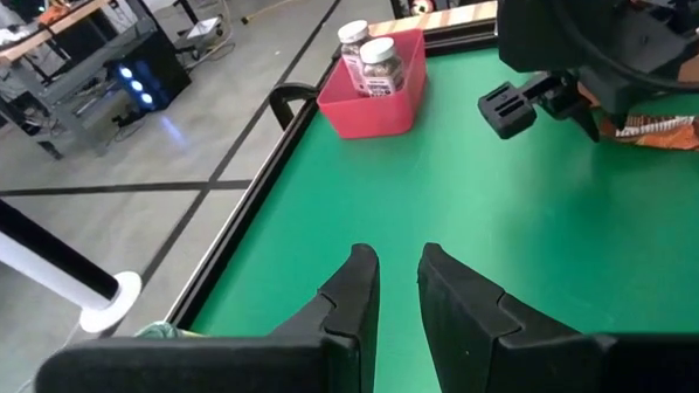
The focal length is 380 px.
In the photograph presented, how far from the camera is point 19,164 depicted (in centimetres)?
372.4

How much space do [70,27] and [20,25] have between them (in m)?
0.35

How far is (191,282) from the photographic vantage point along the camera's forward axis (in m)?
0.45

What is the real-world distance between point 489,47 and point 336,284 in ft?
2.10

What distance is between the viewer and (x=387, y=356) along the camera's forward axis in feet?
1.05

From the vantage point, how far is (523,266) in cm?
33.4

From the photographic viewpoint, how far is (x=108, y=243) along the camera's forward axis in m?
2.25

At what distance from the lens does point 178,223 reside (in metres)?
2.14

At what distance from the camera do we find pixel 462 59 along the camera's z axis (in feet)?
2.03

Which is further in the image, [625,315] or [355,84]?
[355,84]

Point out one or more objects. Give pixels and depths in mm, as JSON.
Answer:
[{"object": "pink bin", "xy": [375, 105], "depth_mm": 499}]

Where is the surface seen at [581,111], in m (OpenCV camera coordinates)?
(0.203, -0.074, 0.323)

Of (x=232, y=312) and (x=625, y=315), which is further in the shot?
(x=232, y=312)

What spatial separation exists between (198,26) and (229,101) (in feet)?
6.19

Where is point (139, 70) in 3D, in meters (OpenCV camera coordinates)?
(-1.789, -1.072, 3.264)

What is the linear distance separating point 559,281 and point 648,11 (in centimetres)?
21.0

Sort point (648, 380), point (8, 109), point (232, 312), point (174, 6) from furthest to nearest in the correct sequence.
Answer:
point (174, 6), point (8, 109), point (232, 312), point (648, 380)

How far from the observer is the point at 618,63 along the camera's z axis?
0.739 ft
